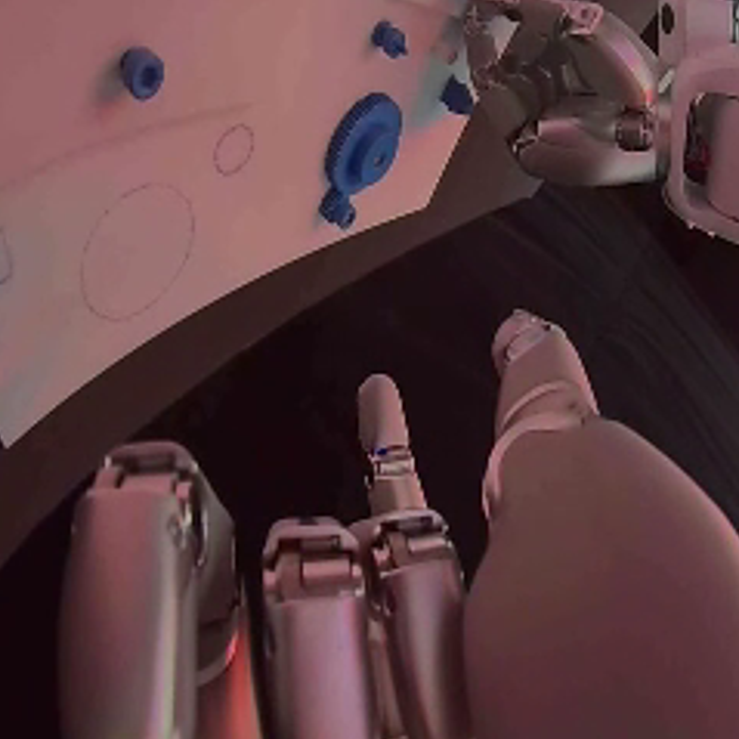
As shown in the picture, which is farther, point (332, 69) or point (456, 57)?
point (456, 57)

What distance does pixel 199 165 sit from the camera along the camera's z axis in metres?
0.201

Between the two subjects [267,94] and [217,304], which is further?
[217,304]

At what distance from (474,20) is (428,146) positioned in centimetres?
11.8

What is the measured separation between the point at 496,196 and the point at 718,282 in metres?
2.138

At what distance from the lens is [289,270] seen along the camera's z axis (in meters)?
0.340

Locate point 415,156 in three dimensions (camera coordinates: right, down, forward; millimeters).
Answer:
(34, -151, 359)

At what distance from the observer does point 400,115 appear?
0.280 m

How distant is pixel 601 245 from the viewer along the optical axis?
1.627 metres

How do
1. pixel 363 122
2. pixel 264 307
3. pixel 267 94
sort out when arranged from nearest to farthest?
pixel 267 94 < pixel 363 122 < pixel 264 307

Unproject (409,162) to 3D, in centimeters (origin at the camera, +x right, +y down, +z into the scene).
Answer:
(2.9, -14.6, 35.9)

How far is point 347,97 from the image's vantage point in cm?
24.9

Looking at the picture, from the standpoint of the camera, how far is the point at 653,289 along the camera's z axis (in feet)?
5.569

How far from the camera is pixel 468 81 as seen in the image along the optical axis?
32.8 centimetres

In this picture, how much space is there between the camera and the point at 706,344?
68.31 inches

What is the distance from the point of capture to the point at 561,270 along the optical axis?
1395 millimetres

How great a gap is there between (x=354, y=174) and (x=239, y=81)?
113 mm

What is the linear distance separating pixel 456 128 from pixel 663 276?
2038 mm

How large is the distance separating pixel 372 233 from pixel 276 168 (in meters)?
0.175

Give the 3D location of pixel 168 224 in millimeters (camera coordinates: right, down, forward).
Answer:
(-104, -61, 207)

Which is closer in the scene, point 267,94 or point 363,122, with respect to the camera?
point 267,94

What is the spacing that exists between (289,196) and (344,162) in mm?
39

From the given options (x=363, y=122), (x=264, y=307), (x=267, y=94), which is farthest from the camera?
(x=264, y=307)
